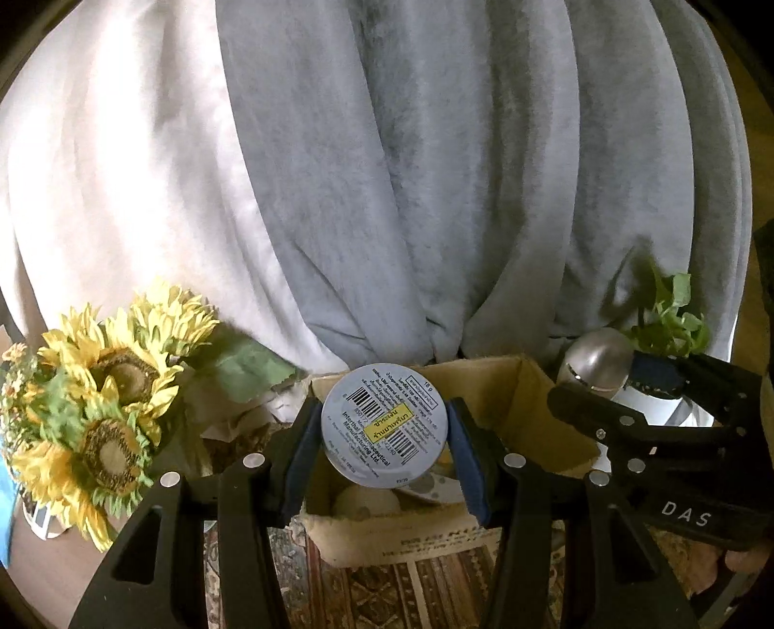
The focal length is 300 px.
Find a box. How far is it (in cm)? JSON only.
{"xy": [416, 542], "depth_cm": 18.8}
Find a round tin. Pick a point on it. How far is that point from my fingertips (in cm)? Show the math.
Where the fingertips would meet: pixel (382, 405), depth ≈ 13.1 cm
Round tin: pixel (383, 425), depth ≈ 10.5 cm
Forward = object depth − fingertip depth = 10.5 − 13.1 = -2.6 cm
Right of the fingertips ≈ 0.1 cm
Down from the fingertips ≈ 0.1 cm
Total distance = √(forward² + right² + down²) = √((-2.6)² + 0.1² + 0.1²) = 2.6 cm
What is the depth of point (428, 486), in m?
0.295
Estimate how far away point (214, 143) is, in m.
0.230
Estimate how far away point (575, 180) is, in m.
0.207
